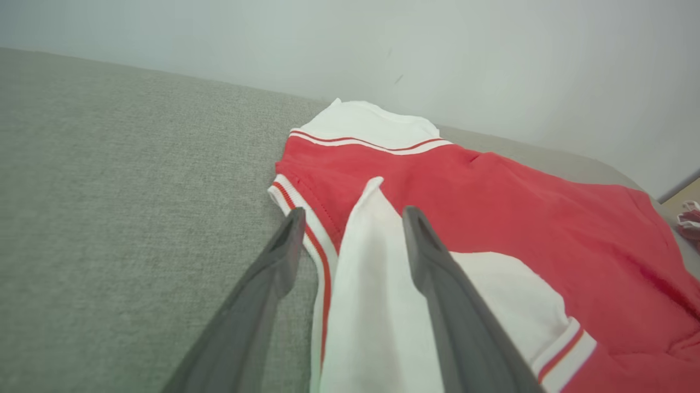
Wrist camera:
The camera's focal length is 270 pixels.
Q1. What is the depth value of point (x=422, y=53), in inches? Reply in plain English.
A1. From where the picture was taken, point (x=422, y=53) is about 16.4 in away.

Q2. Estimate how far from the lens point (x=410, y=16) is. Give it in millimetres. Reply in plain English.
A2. Point (x=410, y=16) is at a depth of 375 mm.

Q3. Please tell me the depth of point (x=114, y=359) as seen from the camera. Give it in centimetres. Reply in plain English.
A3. The depth of point (x=114, y=359) is 8.8 cm.

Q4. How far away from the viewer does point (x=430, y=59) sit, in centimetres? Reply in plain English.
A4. In this image, the depth of point (x=430, y=59) is roughly 42.6 cm.

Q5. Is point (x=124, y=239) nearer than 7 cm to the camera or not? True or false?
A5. False

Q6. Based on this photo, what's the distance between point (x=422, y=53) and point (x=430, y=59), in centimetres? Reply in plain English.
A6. The direct distance between point (x=422, y=53) and point (x=430, y=59) works out to 1.8 cm.

